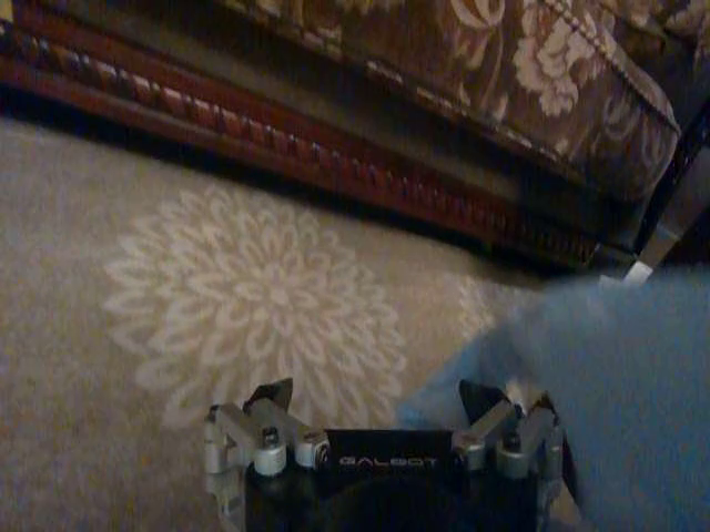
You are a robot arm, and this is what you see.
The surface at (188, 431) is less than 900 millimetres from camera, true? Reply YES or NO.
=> YES.
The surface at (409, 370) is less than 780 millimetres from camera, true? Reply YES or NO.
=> YES.
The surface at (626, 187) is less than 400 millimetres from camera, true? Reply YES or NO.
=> NO.
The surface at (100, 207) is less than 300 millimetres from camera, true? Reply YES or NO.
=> NO.
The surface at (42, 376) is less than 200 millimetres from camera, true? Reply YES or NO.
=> NO.
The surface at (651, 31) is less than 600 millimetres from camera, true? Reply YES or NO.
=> NO.
